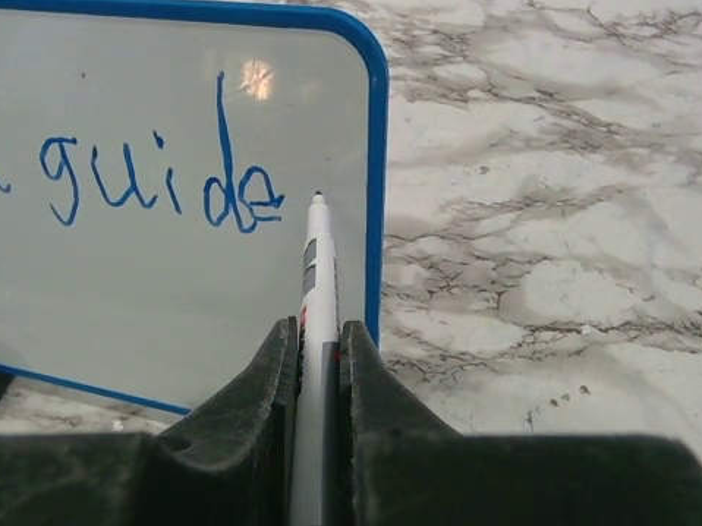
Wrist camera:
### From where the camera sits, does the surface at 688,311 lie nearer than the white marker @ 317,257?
No

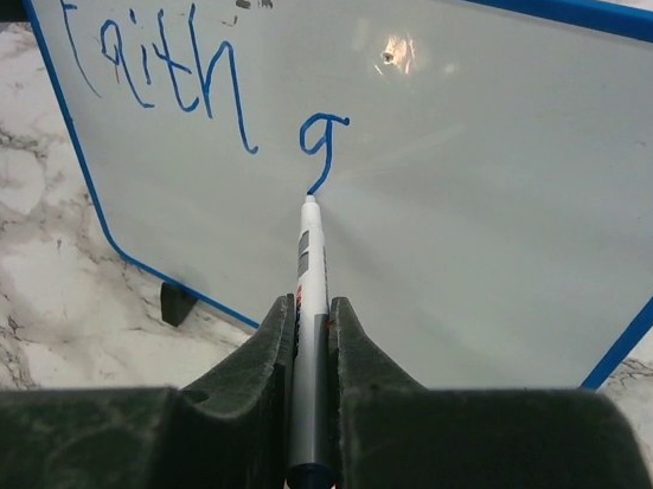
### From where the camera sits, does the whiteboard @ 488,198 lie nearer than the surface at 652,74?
No

